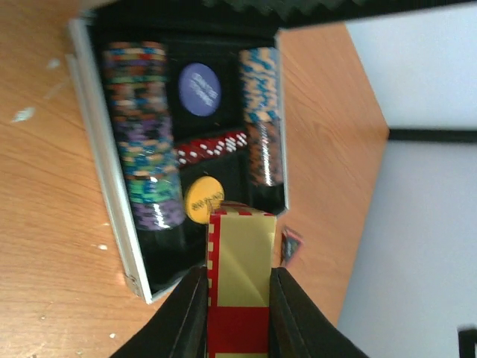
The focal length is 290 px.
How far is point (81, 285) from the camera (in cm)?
22.2
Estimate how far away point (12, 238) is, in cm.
18.6
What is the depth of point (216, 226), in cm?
8.7
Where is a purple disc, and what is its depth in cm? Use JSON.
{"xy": [199, 86], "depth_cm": 27.0}
